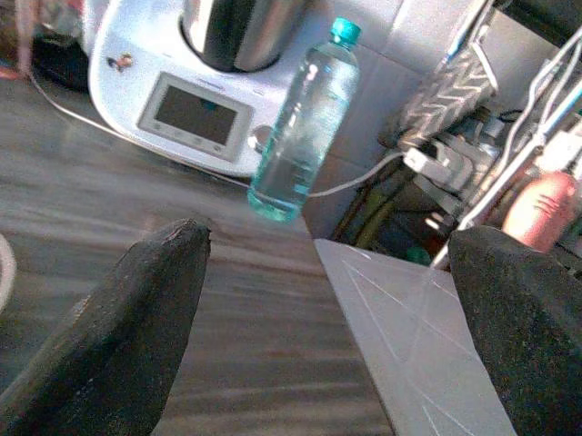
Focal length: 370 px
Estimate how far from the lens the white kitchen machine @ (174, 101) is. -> 44.9cm.
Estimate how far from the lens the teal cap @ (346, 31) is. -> 37.1cm.
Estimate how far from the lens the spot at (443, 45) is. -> 74.7cm.
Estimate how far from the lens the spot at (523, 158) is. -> 45.6cm.
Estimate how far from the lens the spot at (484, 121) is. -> 62.0cm.
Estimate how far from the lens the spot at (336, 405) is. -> 23.1cm.
